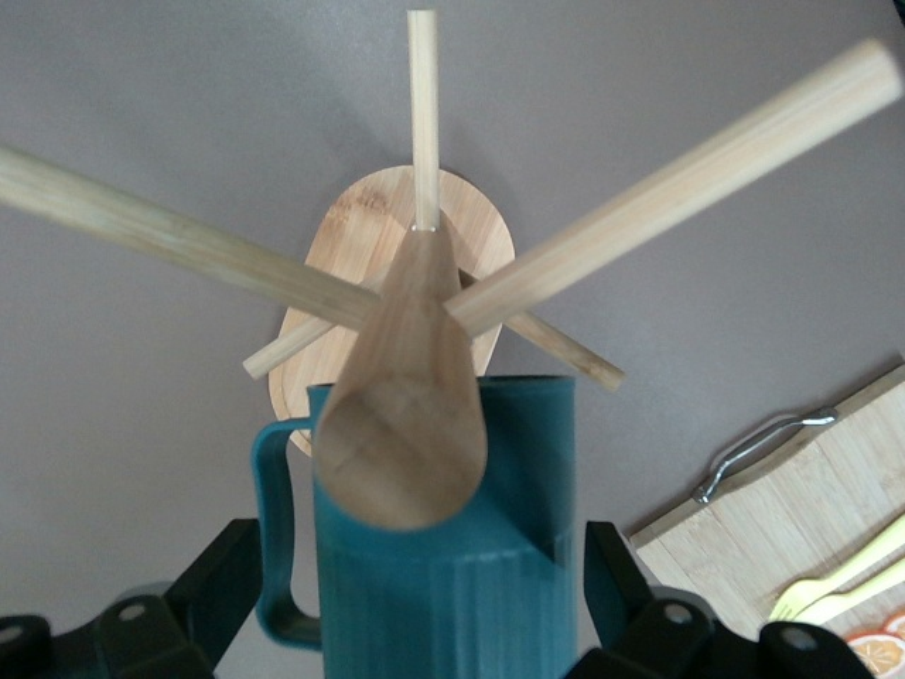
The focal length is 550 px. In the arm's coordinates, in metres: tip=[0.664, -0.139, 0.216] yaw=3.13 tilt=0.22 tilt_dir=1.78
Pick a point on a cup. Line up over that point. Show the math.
Cup: at (467, 594)
Going straight down, the gripper lands at: (424, 340)
Offset right in the image ≈ 0.011 m
Offset up in the image ≈ 0.021 m, ignoring height (the point only appears below the landing spot because of the viewpoint)
Image right, in the arm's axes = (cos(yaw), sin(yaw)) = (cos(3.13), sin(3.13)) = (-1.000, 0.012)
Image up, in the arm's axes = (-sin(yaw), cos(yaw)) = (-0.012, -1.000)
Move = offset right × image right + offset up × image up = 0.011 × (-1.000, 0.012) + 0.021 × (-0.012, -1.000) = (-0.011, -0.021) m
New position = tip + move = (0.664, -0.139) + (-0.011, -0.021) = (0.653, -0.160) m
Distance to move = √((-0.011)² + (-0.021)²) = 0.024 m
Lined up already (within 0.02 m)? 0.024 ≥ 0.02, so no
